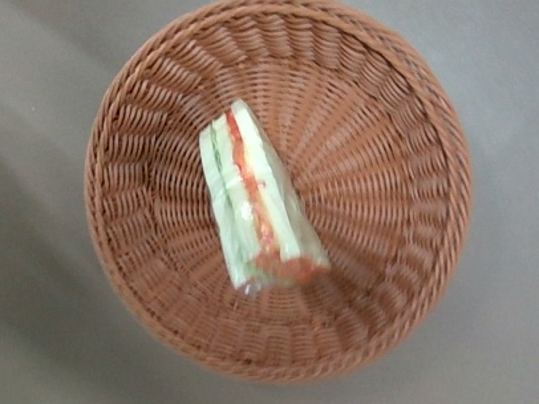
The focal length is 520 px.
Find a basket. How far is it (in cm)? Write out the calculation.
Pixel: (380, 189)
Opposite edges: (86, 188), (470, 188)
Size in pixels = 470 − 86 = 384 px
Real size ≈ 28.9 cm
Distance from the camera = focal length × real size ÷ size in pixels = 520 × 28.9 ÷ 384 = 39.1 cm
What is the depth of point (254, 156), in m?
0.359
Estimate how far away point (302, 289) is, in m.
0.447
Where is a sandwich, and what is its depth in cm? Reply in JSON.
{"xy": [258, 201], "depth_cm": 34.1}
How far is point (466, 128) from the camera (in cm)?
40.4
